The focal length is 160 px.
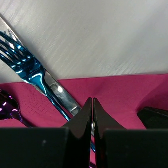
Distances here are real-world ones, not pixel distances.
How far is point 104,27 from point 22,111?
115 millimetres

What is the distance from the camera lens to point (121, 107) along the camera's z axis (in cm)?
16.7

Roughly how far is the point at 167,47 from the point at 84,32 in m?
0.081

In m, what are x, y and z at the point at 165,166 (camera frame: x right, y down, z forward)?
(0.016, 0.016, 0.029)

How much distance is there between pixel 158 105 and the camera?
16.8 centimetres

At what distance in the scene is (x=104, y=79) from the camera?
15.5 cm

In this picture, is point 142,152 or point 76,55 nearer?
point 142,152

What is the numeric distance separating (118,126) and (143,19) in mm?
103

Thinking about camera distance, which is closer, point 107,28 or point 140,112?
point 107,28

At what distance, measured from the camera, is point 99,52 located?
146 millimetres

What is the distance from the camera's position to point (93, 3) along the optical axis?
13.1cm

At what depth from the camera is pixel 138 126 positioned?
0.177 metres

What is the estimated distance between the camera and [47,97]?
0.157 meters

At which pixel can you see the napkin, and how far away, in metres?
(126,95), 0.162 metres

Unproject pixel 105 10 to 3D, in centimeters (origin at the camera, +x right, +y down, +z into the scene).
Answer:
(1.8, -6.3, 13.3)

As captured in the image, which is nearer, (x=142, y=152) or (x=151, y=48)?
(x=142, y=152)

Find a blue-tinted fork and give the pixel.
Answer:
[18,57]

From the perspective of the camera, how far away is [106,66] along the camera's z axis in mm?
151

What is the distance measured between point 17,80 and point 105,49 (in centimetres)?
8.7

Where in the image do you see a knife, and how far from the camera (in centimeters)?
(57, 91), 15.6 centimeters
